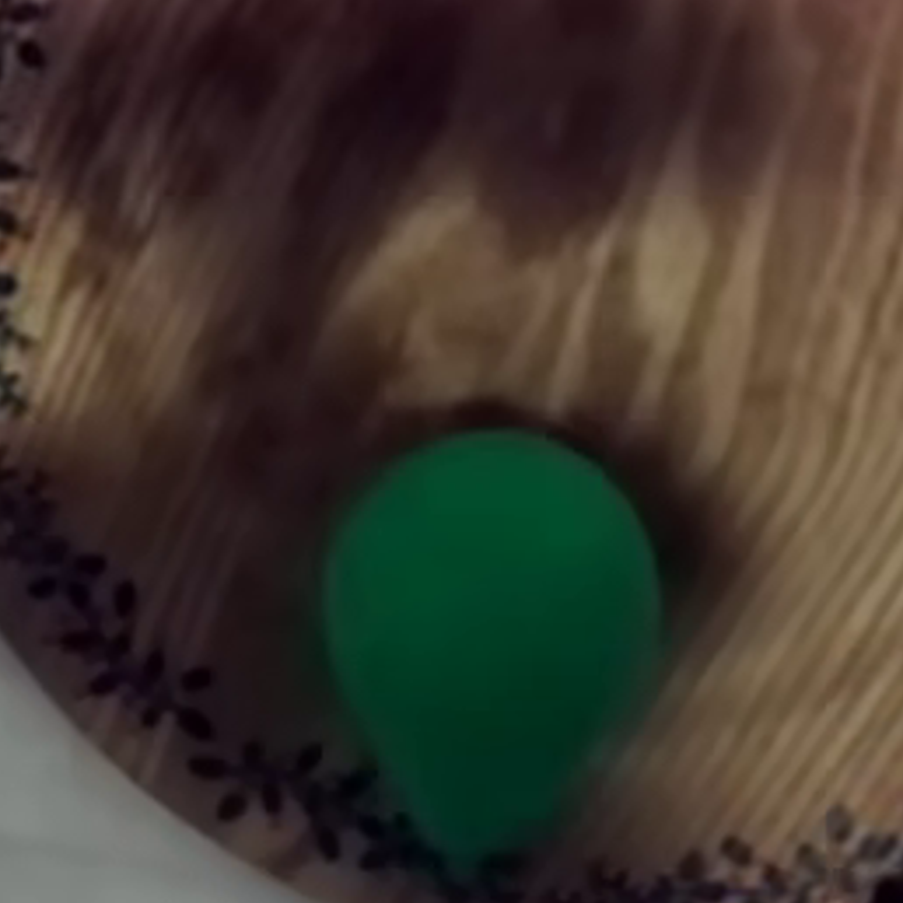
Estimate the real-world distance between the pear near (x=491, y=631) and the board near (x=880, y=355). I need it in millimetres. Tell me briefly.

100 millimetres

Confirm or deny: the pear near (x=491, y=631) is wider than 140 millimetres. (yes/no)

No.

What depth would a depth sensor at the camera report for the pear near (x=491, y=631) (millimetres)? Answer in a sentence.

It's about 231 millimetres away.

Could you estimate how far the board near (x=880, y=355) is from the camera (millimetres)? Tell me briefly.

Around 260 millimetres.

